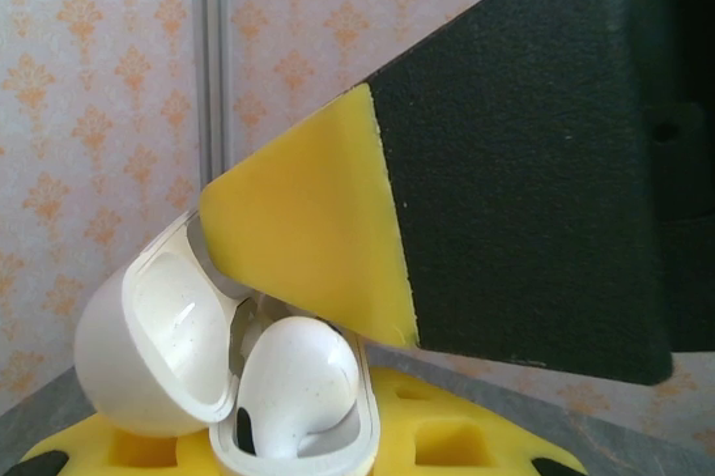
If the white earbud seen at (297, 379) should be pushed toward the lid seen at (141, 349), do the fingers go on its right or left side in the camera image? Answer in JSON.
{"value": "right"}
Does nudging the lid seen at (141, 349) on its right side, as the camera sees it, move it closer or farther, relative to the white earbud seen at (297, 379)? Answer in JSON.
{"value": "farther"}
